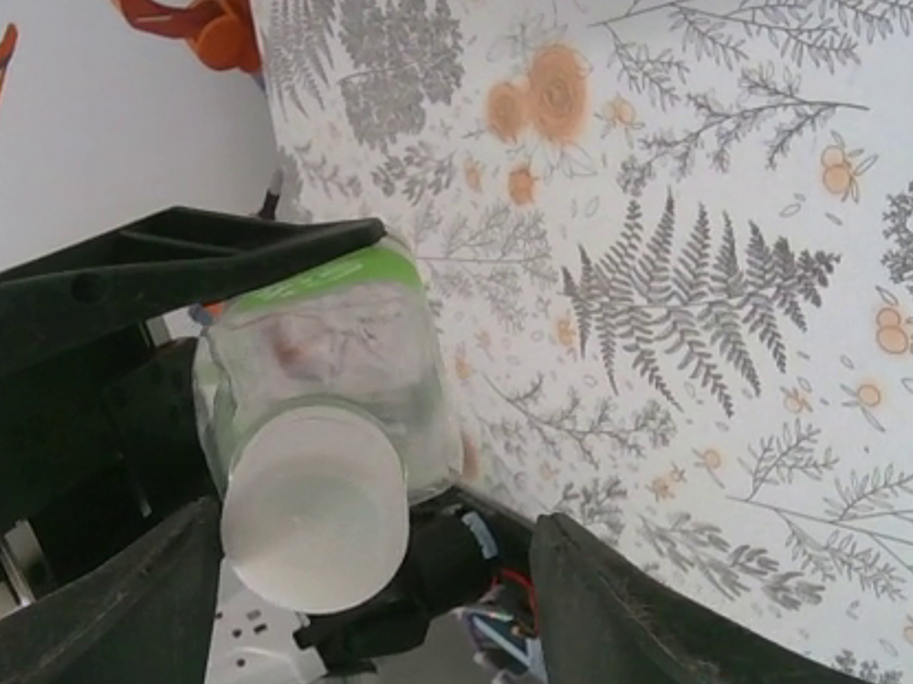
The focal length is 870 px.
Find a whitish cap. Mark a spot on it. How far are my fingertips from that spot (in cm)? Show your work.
Where the fingertips would meet: at (374, 521), depth ≈ 14.9 cm
Whitish cap: at (317, 506), depth ≈ 14.7 cm
Forward = object depth - fingertip depth = 14.7 - 14.9 = -0.2 cm
Right of the fingertips ≈ -1.0 cm
Down from the fingertips ≈ -0.3 cm
Straight-line distance = √(forward² + right² + down²) = √((-0.2)² + (-1.0)² + (-0.3)²) = 1.1 cm
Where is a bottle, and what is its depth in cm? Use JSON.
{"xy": [328, 359], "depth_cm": 19.0}
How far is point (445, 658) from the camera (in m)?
0.750
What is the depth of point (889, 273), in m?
0.296
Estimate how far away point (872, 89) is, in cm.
28.3
